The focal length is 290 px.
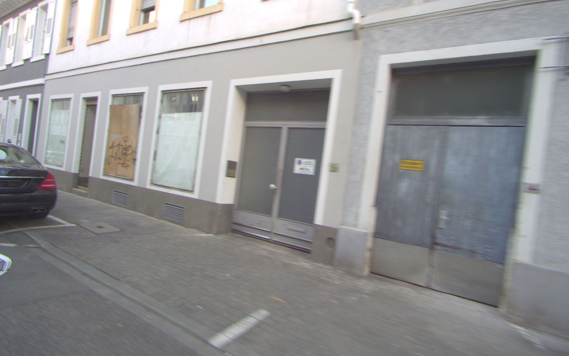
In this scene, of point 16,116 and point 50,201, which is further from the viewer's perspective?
point 16,116

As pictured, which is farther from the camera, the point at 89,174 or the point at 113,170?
the point at 89,174

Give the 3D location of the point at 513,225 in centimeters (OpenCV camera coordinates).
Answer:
(309, 51, 396)

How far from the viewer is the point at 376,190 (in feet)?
16.1

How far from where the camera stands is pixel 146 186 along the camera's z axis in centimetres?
784

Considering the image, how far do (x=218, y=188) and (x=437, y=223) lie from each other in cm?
432

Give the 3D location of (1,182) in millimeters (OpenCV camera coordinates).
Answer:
(-4787, -49, 4930)

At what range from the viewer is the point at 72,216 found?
6.83 m

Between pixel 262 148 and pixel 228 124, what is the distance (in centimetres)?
89

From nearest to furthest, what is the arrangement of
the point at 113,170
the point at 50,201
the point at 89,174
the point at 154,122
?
the point at 50,201
the point at 154,122
the point at 113,170
the point at 89,174

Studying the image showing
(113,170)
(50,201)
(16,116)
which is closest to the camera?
(50,201)

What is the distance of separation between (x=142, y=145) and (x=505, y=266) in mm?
8272

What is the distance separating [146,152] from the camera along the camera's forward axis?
26.0 feet

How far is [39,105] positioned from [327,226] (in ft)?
44.2

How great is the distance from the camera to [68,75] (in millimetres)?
10627

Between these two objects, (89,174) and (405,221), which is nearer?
(405,221)

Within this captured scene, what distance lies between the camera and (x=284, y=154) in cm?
612

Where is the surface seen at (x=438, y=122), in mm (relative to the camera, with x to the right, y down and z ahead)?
(2350, -936, 4513)

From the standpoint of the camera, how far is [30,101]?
12766 millimetres

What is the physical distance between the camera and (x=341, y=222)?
4956mm

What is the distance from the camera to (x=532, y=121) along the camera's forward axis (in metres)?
3.85

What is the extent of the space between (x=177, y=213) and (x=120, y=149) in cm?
318

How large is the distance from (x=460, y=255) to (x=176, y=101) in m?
7.48
